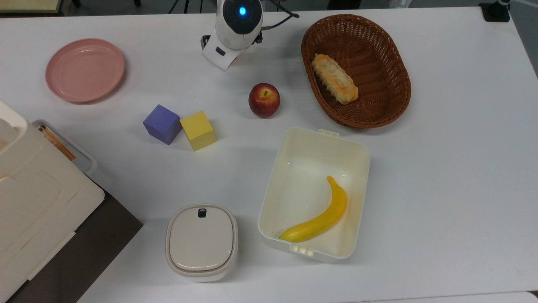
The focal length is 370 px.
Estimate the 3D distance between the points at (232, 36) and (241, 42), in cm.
3.3
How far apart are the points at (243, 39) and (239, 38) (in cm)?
0.9
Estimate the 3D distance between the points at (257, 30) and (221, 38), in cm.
11.5
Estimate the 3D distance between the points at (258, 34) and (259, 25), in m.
0.23
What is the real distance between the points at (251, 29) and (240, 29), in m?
0.02
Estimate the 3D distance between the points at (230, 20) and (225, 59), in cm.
15.2
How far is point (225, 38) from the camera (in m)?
0.72
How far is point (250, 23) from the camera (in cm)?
66.4
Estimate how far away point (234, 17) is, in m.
0.66
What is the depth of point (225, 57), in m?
0.80
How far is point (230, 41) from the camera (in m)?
0.72
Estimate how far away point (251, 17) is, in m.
0.66
